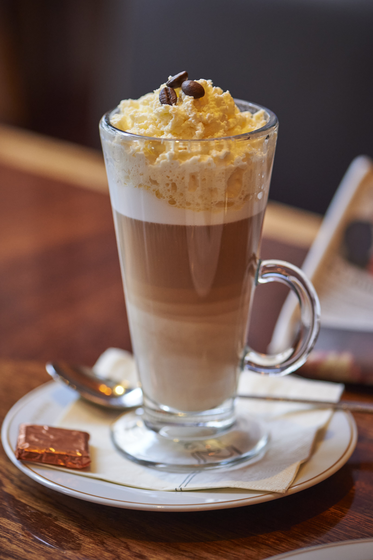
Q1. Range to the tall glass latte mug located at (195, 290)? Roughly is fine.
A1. 37 cm.

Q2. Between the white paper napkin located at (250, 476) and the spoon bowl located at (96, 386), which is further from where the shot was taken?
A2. The spoon bowl.

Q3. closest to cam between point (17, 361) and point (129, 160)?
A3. Point (129, 160).

